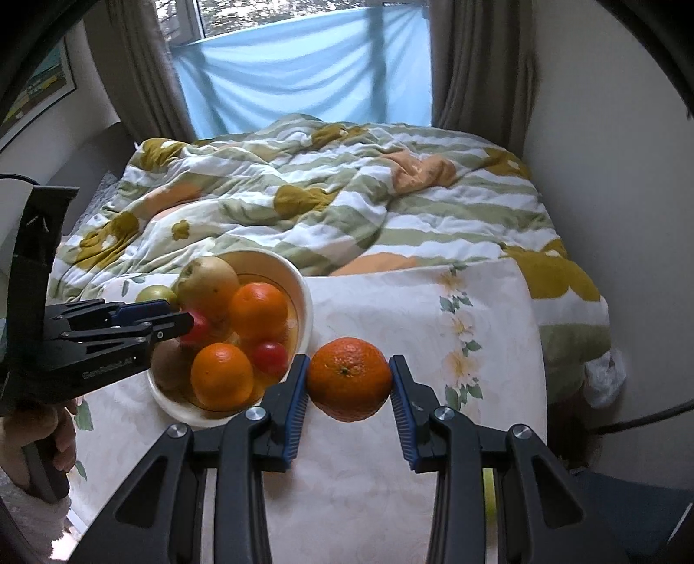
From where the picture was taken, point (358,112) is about 45 inches away.
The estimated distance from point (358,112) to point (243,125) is 26 inches.
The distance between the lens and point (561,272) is 15 inches.
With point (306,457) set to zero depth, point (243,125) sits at 39 inches.
